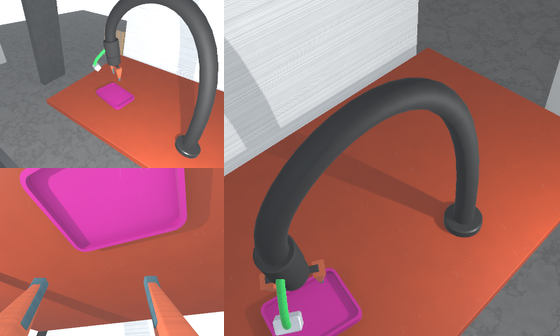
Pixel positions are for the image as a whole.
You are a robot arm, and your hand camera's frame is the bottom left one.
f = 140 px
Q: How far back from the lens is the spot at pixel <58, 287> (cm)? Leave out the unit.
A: 38
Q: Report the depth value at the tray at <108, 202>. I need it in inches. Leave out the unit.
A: 7
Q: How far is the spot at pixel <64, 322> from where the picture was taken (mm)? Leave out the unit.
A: 646
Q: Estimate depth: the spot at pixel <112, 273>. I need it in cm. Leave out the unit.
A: 30
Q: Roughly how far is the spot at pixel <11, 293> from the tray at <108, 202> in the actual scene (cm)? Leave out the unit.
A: 45
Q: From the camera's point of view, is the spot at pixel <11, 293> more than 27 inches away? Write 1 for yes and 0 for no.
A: 0
